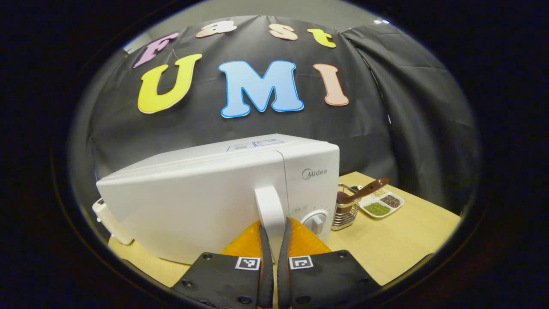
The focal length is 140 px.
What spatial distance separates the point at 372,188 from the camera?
0.196 metres

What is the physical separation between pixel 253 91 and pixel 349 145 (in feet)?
1.814

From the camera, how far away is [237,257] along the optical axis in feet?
0.213

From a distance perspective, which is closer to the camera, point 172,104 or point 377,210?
point 377,210

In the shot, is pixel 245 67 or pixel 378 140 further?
pixel 378 140

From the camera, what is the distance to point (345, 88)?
0.627 metres

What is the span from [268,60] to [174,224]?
74.8cm

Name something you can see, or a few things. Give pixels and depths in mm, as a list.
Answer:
- microwave [205, 201]: 131 mm

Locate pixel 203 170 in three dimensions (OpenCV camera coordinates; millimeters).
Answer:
(-72, 15, 126)

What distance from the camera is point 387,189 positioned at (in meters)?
0.400

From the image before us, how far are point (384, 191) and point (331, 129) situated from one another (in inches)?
15.88

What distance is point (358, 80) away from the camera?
2.122ft

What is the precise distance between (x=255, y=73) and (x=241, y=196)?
1.944ft

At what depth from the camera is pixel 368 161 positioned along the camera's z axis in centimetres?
67.3

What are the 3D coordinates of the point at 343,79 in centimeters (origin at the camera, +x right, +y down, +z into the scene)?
(41.2, -52.8, 62.3)

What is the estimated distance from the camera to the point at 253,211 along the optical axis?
0.476 feet

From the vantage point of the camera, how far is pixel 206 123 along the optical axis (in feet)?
1.562

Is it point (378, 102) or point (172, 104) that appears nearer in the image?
point (172, 104)
